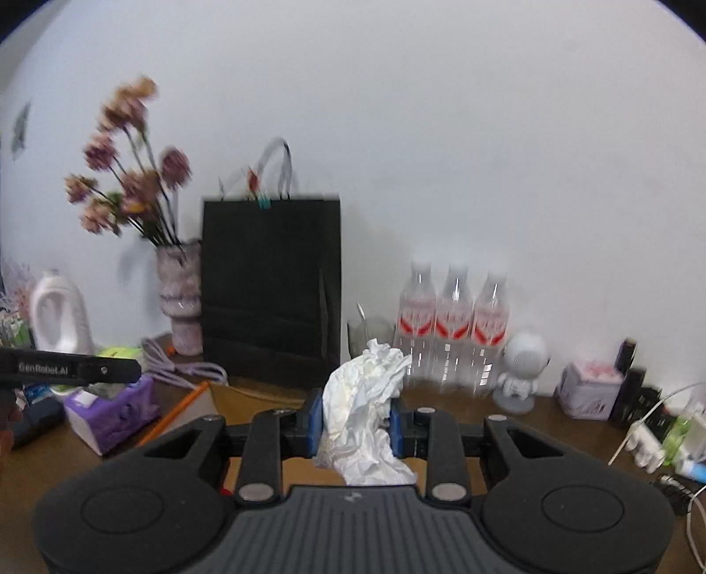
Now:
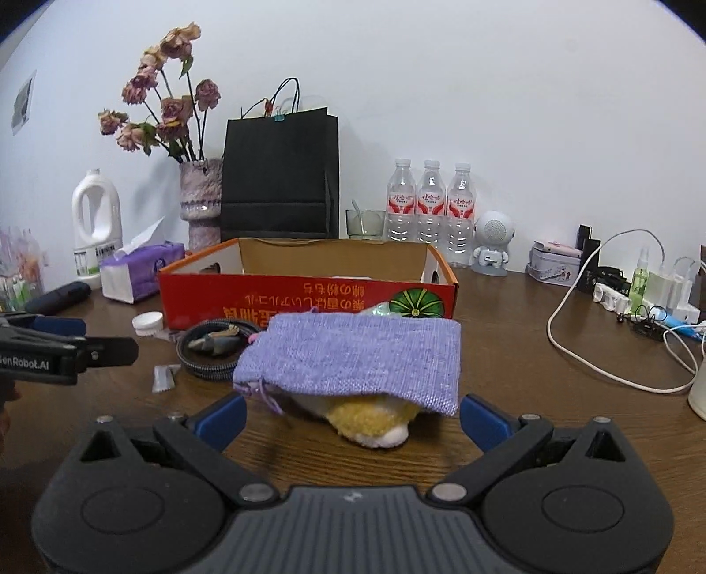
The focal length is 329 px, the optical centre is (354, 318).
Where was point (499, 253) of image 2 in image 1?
[528, 383]
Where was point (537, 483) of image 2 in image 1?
on the gripper
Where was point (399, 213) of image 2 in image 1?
[412, 335]
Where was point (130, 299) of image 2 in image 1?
[98, 451]
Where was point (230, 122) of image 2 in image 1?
[206, 204]
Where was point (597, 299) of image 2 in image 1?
[629, 447]
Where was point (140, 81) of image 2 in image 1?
[94, 152]
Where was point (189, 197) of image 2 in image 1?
[166, 290]
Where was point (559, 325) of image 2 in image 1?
hidden
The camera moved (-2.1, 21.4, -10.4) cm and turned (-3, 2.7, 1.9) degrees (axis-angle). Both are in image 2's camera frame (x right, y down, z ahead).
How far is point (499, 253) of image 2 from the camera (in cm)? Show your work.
Match in image 1: (528, 383)
Lens distortion: too large to triangulate
Depth by eye ≈ 63.9 cm
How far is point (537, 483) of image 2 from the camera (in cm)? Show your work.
Match in image 1: it moves with the camera, so can't triangulate
Depth by eye ≈ 5.3 cm
